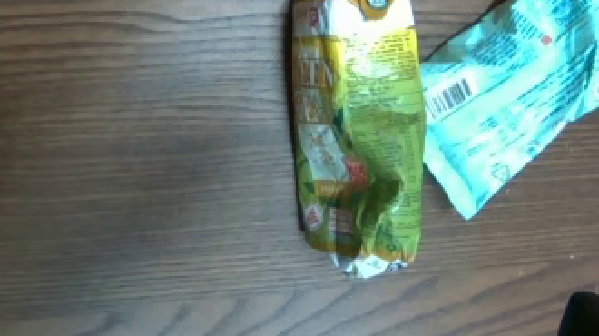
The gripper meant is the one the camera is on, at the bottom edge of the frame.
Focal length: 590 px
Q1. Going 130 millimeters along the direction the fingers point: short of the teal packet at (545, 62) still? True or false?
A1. true

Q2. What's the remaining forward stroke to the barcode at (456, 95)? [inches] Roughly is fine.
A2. ~8 inches

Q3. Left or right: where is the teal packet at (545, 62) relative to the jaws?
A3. right

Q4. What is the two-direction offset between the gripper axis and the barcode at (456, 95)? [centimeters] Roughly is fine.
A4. 11 centimeters to the right and 5 centimeters down

